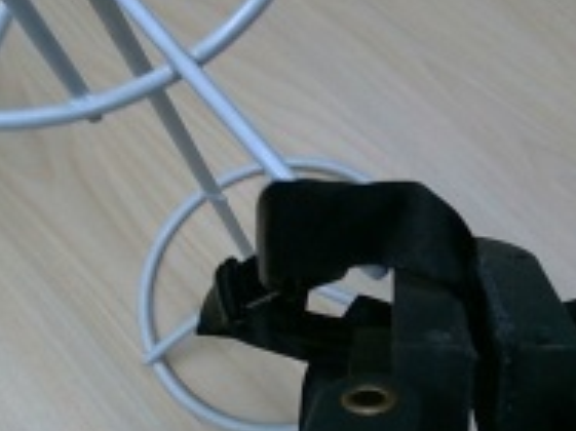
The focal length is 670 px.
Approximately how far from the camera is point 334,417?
68mm

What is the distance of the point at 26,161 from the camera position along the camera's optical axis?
0.383 m

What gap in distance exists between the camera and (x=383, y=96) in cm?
36.2

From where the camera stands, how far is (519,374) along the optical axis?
0.072m

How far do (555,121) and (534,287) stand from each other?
0.277m

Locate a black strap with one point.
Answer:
(365,235)

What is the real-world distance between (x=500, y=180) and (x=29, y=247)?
0.782 feet

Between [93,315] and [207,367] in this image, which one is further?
[93,315]

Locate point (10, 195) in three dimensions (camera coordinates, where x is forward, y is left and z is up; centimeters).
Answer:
(37.5, 14.1, 1.0)

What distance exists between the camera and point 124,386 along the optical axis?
0.317 metres

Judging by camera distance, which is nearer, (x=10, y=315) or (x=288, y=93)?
(x=10, y=315)

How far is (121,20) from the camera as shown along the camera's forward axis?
17.5 centimetres

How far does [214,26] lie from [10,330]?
7.74 inches

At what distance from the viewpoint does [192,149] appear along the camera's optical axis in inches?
8.79

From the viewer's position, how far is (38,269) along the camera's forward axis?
0.352m

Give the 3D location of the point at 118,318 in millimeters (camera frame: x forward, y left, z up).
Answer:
(332, 79, -49)

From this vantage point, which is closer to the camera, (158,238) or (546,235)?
(546,235)

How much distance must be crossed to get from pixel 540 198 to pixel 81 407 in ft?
0.778
